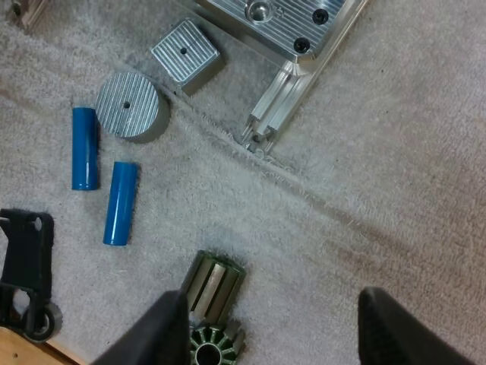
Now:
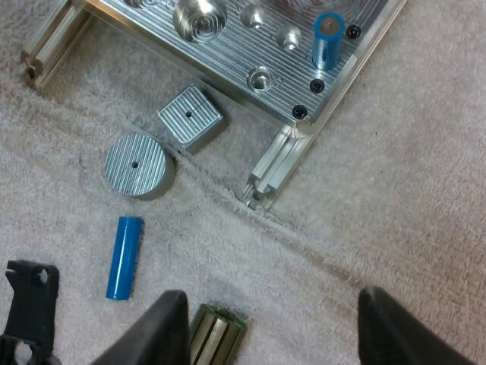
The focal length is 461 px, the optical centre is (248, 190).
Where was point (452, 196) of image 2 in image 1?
[460, 136]
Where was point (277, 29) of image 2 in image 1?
out of view
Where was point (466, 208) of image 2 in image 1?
[474, 149]
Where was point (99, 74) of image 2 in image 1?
[89, 11]
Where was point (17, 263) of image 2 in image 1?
[10, 211]
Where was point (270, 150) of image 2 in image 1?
[270, 89]
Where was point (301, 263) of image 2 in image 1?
[302, 207]
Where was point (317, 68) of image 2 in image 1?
out of view
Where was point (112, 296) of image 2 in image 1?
[109, 242]
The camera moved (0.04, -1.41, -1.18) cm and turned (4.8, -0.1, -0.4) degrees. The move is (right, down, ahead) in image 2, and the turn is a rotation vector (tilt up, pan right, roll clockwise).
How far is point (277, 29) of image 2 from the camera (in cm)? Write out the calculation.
Match in image 1: out of view, so can't triangulate
Estimated depth ≈ 33.2 cm
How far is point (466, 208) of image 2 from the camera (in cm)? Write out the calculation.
Match in image 1: (474, 149)
Lens distortion: small
Corrected for the turn = (474, 149) rotated by (-4.8, 0.1, 0.4) degrees = (474, 189)
Shift in y = 189 - 208 = -19 px
Pixels from centre = 189 - 190 = -1 px
Depth = (focal length · move down - pixels from centre · move ahead) / shift = (461 · (-1.41) - (-1) · (-1.18)) / (-19) = (-650.01 - 1.18) / (-19) = -651.19 / (-19) = 34.3 cm
